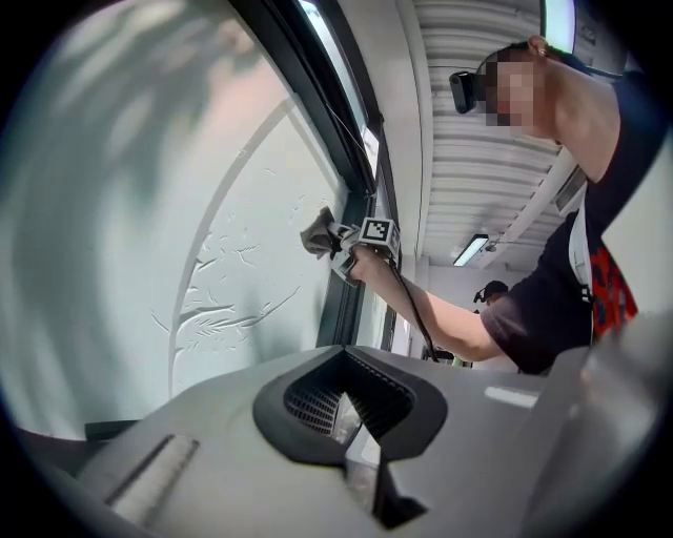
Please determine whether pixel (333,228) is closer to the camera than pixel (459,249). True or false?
True
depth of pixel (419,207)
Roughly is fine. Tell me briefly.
Estimated at 184 centimetres.
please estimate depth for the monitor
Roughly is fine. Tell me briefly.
This image doesn't seem to have a monitor in it.
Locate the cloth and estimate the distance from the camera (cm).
(318,234), 41 centimetres
